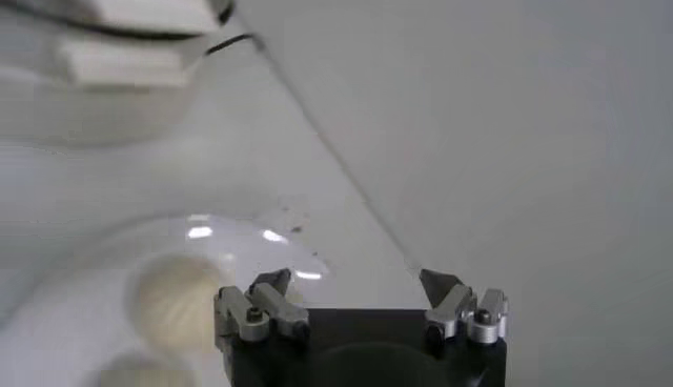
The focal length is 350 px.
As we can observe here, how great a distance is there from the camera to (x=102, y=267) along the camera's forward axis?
0.28 metres

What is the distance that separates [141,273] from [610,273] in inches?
18.14

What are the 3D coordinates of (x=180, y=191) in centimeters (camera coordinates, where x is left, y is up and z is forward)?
(17.1, 0.3, 36.7)

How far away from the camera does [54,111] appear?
30.6 cm

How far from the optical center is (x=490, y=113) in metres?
0.41

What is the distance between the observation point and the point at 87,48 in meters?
0.24

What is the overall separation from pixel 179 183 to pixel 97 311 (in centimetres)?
14.6

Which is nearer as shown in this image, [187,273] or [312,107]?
[187,273]

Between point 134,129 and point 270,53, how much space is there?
0.926 feet

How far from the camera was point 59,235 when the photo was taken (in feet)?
0.95

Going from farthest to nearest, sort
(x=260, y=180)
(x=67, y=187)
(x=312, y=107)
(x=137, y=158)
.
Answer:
(x=312, y=107) > (x=260, y=180) > (x=137, y=158) > (x=67, y=187)

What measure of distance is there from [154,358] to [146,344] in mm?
13

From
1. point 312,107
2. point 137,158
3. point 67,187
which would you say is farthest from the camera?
point 312,107

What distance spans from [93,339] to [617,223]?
0.48 m

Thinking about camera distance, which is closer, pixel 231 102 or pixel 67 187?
pixel 67 187

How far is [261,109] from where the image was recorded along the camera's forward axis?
0.49m

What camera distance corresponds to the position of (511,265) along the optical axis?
1.403ft

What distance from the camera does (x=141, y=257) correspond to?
306 mm

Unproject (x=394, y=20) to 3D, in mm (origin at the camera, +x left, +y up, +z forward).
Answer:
(-74, 237, 466)

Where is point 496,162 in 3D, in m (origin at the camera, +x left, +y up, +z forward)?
(-0.188, 0.039, 0.413)

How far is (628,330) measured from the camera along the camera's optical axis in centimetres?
35.7

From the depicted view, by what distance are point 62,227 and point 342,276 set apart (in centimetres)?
28.3

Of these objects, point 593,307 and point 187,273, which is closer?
point 187,273
